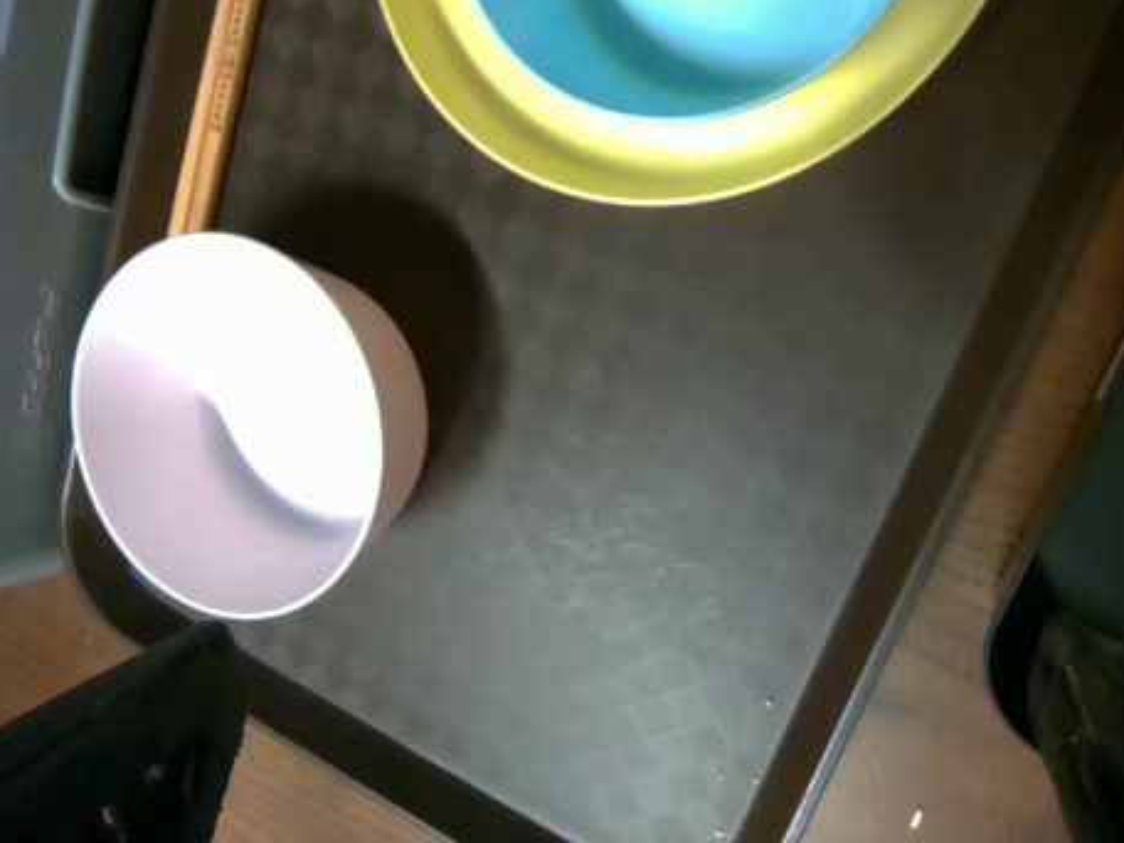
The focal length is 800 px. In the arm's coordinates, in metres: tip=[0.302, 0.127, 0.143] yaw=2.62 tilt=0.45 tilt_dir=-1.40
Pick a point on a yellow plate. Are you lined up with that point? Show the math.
Yellow plate: pixel (632, 161)
Going straight down, the gripper lands at: (773, 469)
Error right in the picture ≈ -0.042 m
Error up in the picture ≈ 0.090 m
Picture right, in the arm's axes = (cos(yaw), sin(yaw)) = (cos(2.62), sin(2.62)) = (-0.867, 0.498)
Picture up, in the arm's axes = (-sin(yaw), cos(yaw)) = (-0.498, -0.867)
Move = error right · picture right + error up · picture up = -0.042 · (-0.867, 0.498) + 0.090 · (-0.498, -0.867) = (-0.008, -0.099) m
Target = tip + move = (0.302, 0.127) + (-0.008, -0.099) = (0.294, 0.028) m
Length of the move = √((-0.008)² + (-0.099)²) = 0.099 m
Lined up (within 0.02 m)? 0.099 ≥ 0.02, so no
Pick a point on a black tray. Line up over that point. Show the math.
Black tray: pixel (582, 666)
Going straight down, the gripper lands at: (773, 469)
Error right in the picture ≈ -0.062 m
Error up in the picture ≈ -0.073 m
Picture right, in the arm's axes = (cos(yaw), sin(yaw)) = (cos(2.62), sin(2.62)) = (-0.867, 0.498)
Picture up, in the arm's axes = (-sin(yaw), cos(yaw)) = (-0.498, -0.867)
Move = error right · picture right + error up · picture up = -0.062 · (-0.867, 0.498) + (-0.073) · (-0.498, -0.867) = (0.090, 0.032) m
Target = tip + move = (0.302, 0.127) + (0.090, 0.032) = (0.392, 0.159) m
Length of the move = √(0.090² + 0.032²) = 0.096 m
Lined up before the move (within 0.02 m)? 0.096 ≥ 0.02, so no
